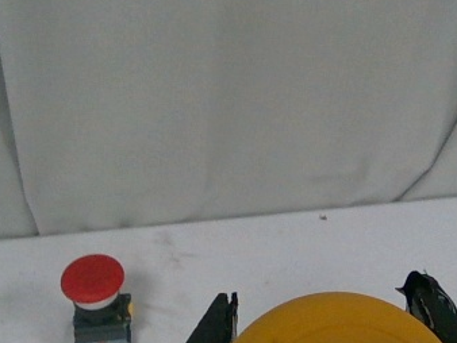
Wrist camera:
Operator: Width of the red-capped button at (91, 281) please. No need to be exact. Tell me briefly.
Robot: For the red-capped button at (91, 281), the width is 4 centimetres.
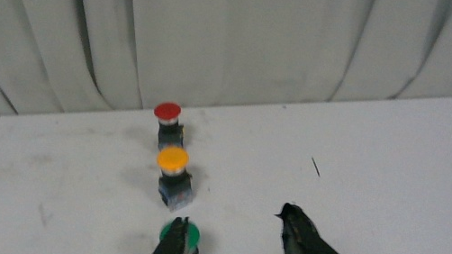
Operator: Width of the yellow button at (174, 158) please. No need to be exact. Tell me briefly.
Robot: For the yellow button at (174, 158), the width is 4 centimetres.
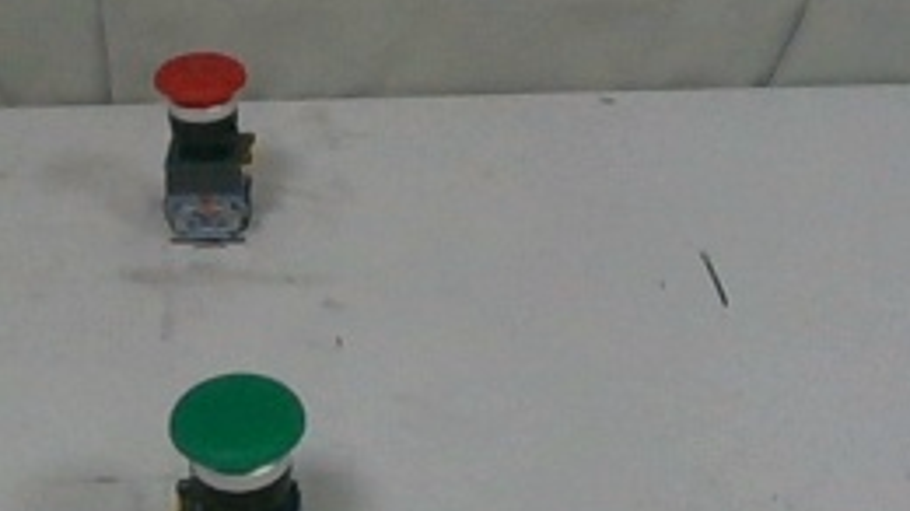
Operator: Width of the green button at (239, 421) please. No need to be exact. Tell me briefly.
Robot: For the green button at (239, 421), the width is 4 centimetres.
